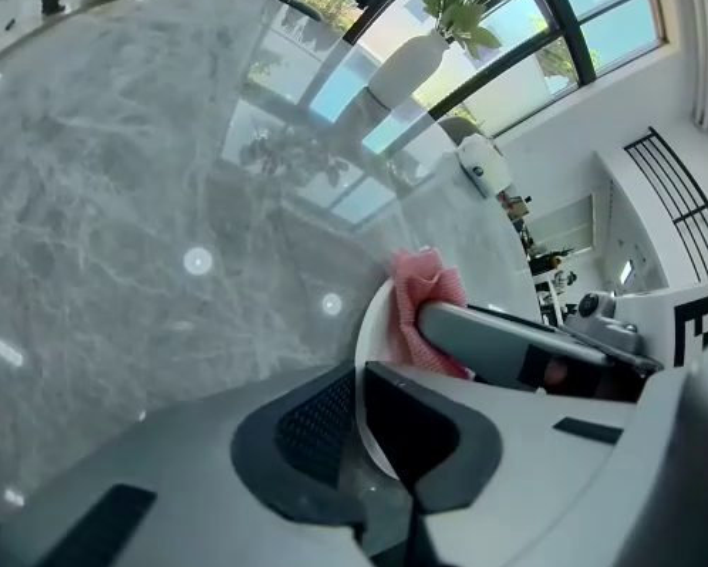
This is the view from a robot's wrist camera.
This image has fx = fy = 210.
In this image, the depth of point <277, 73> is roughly 13.7 cm.
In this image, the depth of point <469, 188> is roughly 40.4 cm.
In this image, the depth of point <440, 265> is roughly 12.7 cm.
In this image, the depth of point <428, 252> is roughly 12.9 cm.
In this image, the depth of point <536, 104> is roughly 183.3 cm.
